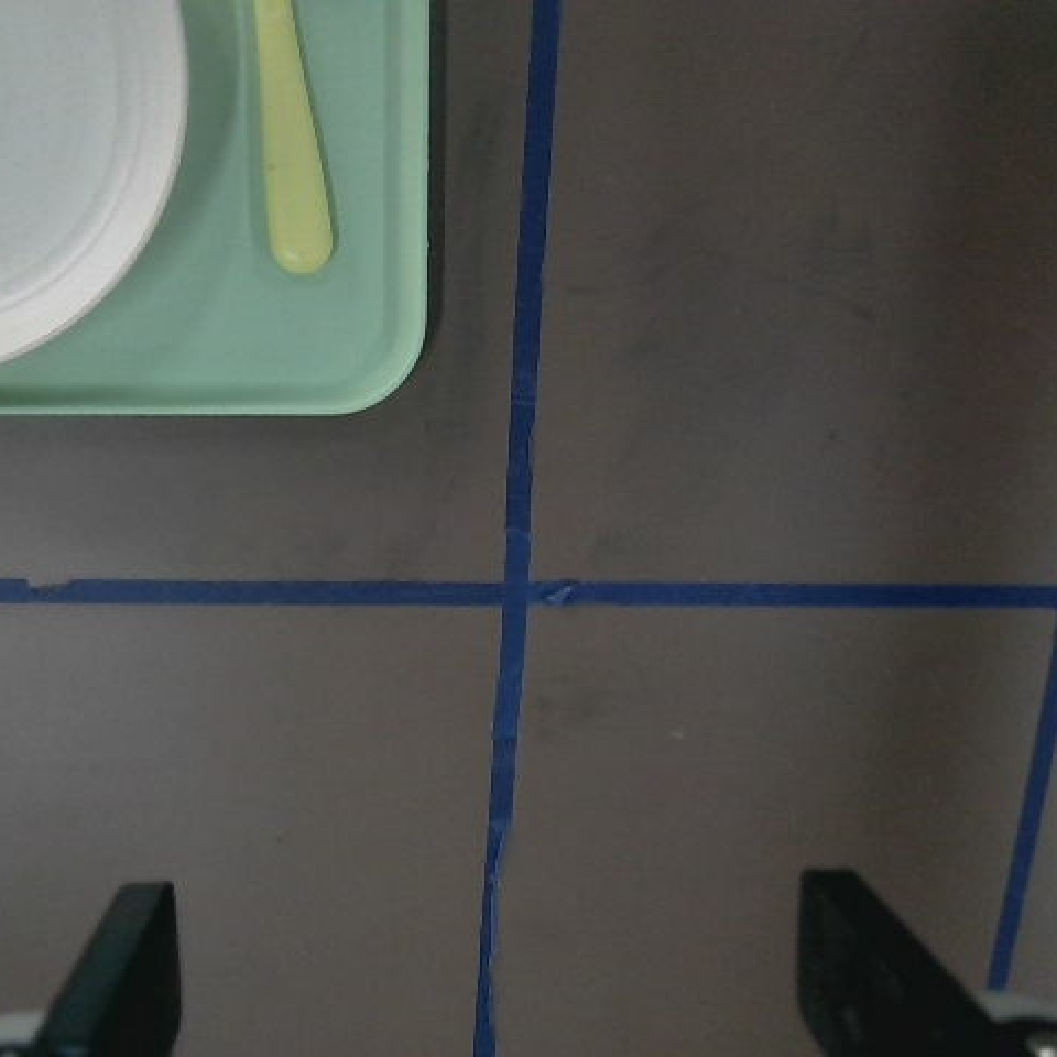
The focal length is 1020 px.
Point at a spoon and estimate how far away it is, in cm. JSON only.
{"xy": [296, 186], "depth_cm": 36.0}
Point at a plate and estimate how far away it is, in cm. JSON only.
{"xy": [16, 126], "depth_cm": 35.0}
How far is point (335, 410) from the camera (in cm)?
36.5
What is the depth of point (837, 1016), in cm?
13.3
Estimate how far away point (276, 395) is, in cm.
37.2
